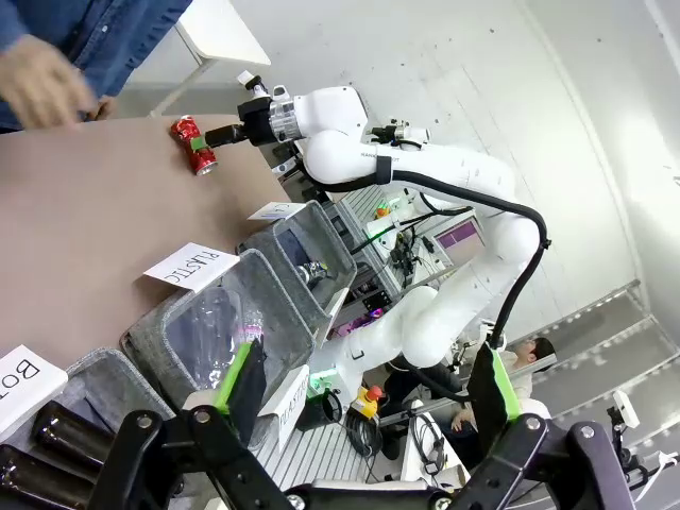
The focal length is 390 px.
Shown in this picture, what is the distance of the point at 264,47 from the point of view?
126.04 inches

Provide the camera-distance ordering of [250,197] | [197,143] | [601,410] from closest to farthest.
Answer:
[197,143]
[250,197]
[601,410]

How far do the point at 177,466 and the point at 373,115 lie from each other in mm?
3516

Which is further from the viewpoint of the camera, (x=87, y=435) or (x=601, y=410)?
(x=601, y=410)

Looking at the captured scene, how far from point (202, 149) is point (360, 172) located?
13.59 inches

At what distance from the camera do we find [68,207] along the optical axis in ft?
1.518

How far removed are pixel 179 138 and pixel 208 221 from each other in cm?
20.6

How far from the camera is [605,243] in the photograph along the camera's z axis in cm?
309.0

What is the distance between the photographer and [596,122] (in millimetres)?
2543

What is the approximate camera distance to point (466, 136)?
10.289ft

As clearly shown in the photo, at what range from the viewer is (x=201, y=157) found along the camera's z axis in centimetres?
74.1

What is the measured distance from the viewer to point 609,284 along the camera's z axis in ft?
10.675

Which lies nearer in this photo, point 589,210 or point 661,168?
point 661,168

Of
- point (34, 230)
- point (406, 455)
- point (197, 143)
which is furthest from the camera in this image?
point (406, 455)

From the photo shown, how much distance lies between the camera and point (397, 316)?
0.951 m

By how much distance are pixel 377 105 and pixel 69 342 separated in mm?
3300

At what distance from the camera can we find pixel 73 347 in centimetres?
39.2

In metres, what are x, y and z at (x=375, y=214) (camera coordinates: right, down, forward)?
(0.215, -0.284, 2.328)

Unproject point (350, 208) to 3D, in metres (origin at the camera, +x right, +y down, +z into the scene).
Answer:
(0.053, -0.281, 2.070)

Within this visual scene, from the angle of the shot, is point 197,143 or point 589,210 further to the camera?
point 589,210

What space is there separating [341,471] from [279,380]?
18.59 inches

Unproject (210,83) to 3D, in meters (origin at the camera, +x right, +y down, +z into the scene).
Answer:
(-1.078, -1.479, 2.862)

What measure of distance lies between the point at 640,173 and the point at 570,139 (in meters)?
0.775
